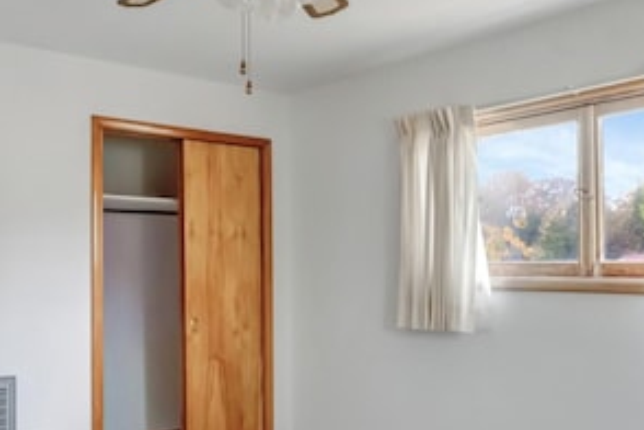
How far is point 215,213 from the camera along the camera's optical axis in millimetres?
4091

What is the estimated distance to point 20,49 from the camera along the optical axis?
10.7 feet

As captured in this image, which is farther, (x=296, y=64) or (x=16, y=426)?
(x=296, y=64)

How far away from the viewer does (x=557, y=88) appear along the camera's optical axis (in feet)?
11.0

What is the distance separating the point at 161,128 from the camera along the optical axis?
3829mm

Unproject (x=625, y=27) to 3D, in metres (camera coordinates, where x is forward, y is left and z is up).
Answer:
(3.18, -1.21, 0.76)

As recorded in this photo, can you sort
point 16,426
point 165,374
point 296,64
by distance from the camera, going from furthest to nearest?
1. point 165,374
2. point 296,64
3. point 16,426

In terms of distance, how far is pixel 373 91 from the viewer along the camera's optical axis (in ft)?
13.5

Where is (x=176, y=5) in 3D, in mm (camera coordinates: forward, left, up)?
(2888, 648, 913)

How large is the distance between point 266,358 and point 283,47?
6.43 ft

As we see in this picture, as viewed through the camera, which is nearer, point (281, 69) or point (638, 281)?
point (638, 281)

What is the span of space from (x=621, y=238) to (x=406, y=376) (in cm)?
129

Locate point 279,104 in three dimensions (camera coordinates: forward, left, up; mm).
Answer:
(4547, 317, 738)

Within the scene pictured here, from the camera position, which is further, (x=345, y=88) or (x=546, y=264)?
(x=345, y=88)

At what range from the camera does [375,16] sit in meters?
3.22

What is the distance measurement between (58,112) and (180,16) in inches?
35.6

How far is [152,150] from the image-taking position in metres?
4.62

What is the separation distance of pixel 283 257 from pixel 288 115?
0.97 metres

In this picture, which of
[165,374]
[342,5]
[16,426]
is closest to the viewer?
[342,5]

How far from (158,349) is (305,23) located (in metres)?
2.53

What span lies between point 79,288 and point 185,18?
1.50 metres

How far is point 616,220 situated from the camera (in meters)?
3.23

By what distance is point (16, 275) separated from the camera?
3128 millimetres
